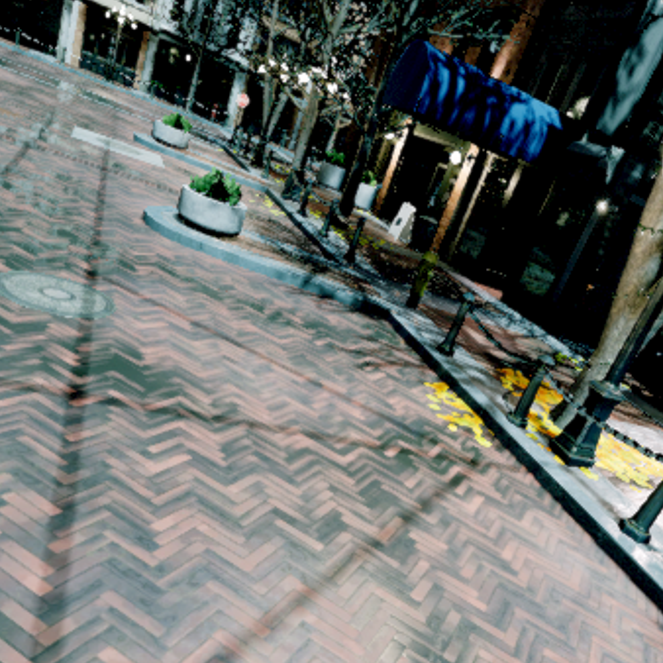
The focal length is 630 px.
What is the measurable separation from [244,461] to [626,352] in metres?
3.94

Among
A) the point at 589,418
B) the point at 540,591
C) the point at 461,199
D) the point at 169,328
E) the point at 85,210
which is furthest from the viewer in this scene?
the point at 461,199

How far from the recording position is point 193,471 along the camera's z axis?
13.5ft

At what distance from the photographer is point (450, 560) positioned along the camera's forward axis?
13.4ft

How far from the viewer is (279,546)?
3654mm

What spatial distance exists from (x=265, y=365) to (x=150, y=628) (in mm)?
3728

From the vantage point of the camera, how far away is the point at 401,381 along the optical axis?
736cm

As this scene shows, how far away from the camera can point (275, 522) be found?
3.87 m

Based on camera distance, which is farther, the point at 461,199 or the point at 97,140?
the point at 461,199

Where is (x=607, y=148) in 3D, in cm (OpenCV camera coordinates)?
(561, -361, 1306)

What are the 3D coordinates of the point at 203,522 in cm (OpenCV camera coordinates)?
(-75, 115, 364)

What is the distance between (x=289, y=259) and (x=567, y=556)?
7.35 meters

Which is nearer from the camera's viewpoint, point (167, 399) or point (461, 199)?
point (167, 399)

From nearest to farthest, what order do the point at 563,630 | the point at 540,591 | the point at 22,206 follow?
the point at 563,630 < the point at 540,591 < the point at 22,206

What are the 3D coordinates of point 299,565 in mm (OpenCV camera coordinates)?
(-186, 1385, 3533)

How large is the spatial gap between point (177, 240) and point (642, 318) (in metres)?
6.60

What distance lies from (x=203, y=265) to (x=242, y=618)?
21.8 ft

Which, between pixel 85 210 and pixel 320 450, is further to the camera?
pixel 85 210

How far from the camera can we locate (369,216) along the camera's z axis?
22.1 meters

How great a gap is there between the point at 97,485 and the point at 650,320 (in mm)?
5077

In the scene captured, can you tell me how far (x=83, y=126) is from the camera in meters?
17.9

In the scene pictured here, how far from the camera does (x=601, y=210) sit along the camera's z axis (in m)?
13.0

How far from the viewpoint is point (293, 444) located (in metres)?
4.96
